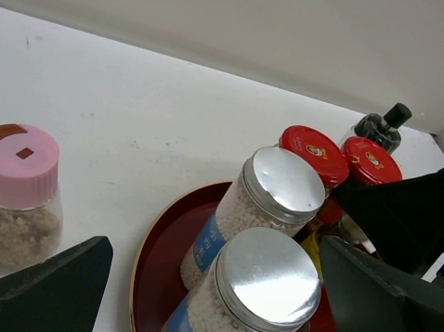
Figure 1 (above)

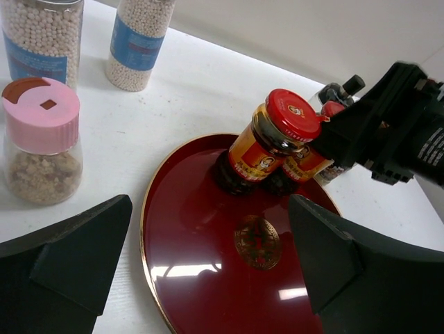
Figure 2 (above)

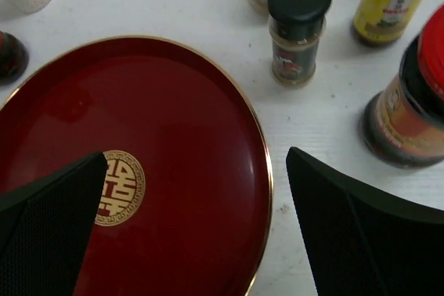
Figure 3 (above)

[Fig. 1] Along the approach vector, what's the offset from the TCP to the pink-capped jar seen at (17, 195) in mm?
65

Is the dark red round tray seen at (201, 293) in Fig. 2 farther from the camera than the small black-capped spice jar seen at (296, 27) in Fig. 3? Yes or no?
yes

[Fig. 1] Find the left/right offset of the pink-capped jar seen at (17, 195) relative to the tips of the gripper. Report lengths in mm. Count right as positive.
-125

